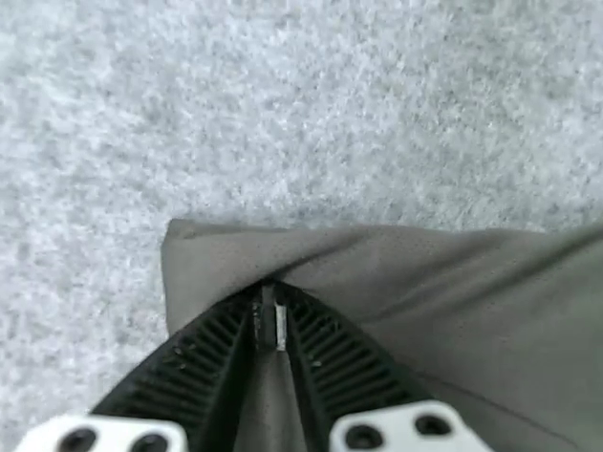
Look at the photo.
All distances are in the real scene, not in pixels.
How far is it from the point at column 327, row 88 over to the point at column 602, row 305? Close to 104 millimeters.
Depth estimate for the point at column 327, row 88, please. 121 millimeters, roughly.
In the actual world, the point at column 395, row 185 is how far from the point at column 542, row 83? 52 millimeters
Say the depth of the point at column 64, row 337. It's about 123 millimeters away.
In this photo, does the point at column 449, row 226 lie less than 300 millimeters from the point the shot was taken from? Return a boolean. true
please estimate depth for the point at column 307, row 357 Estimated at 95 millimeters.
Estimate the true distance between the point at column 307, row 357 and the point at column 64, row 337. About 74 millimeters, straight-line.
Where along the depth axis is the point at column 602, row 305, counting from the camera? Close to 132 millimeters.
